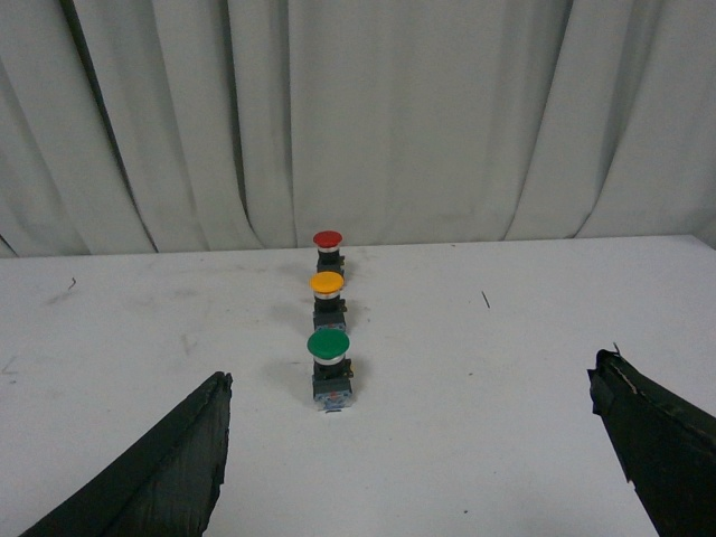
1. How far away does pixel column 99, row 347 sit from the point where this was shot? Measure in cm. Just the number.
53.2
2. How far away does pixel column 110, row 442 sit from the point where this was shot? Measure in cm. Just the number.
41.3
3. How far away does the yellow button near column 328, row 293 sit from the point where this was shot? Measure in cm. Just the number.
48.8
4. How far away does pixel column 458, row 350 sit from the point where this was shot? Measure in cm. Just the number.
50.6
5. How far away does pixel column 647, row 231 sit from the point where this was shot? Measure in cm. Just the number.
72.4
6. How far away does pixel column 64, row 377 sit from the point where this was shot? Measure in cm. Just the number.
48.8
